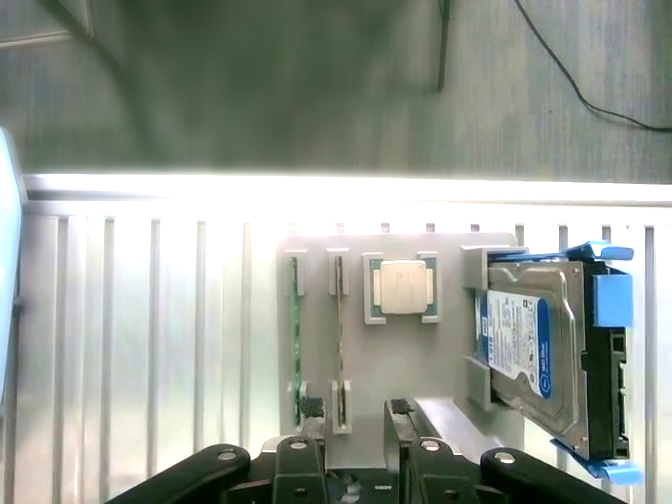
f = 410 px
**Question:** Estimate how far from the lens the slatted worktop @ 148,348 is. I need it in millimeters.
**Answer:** 352 mm

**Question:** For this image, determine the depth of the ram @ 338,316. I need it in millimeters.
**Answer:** 343 mm

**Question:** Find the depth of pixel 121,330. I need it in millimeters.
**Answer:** 352 mm

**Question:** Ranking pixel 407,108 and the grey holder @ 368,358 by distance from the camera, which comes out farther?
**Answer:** pixel 407,108

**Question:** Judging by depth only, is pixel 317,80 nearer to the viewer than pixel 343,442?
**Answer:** no

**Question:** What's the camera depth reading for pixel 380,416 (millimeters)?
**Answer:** 349 mm

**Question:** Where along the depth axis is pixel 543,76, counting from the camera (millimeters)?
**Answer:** 1252 mm

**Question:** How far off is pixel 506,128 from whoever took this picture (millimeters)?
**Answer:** 1237 mm

